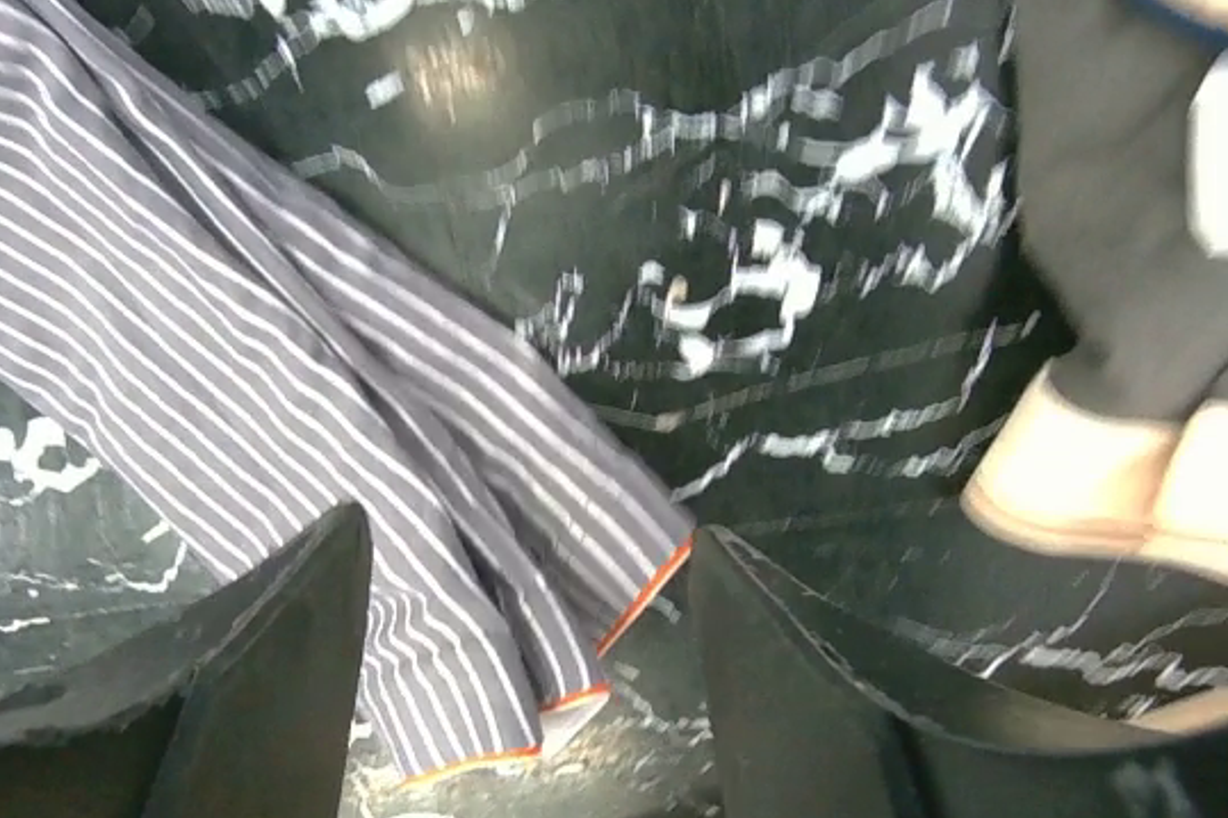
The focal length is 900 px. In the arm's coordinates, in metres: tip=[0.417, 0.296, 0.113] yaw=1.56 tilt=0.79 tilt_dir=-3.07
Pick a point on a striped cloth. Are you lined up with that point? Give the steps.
Striped cloth: pixel (254, 361)
Where the gripper would land if it went straight down: (549, 481)
Error right in the image ~ -0.074 m
Error up in the image ~ 0.030 m
Image right, in the arm's axes = (cos(yaw), sin(yaw)) = (cos(1.56), sin(1.56)) = (0.011, 1.000)
Image up, in the arm's axes = (-sin(yaw), cos(yaw)) = (-1.000, 0.011)
Move = error right * image right + error up * image up = -0.074 * (0.011, 1.000) + 0.030 * (-1.000, 0.011) = (-0.031, -0.074) m
Goal = tip + move = (0.417, 0.296) + (-0.031, -0.074) = (0.386, 0.222) m
Length of the move = sqrt((-0.031)**2 + (-0.074)**2) = 0.080 m
Lined up (within 0.02 m)? 0.080 >= 0.02, so no
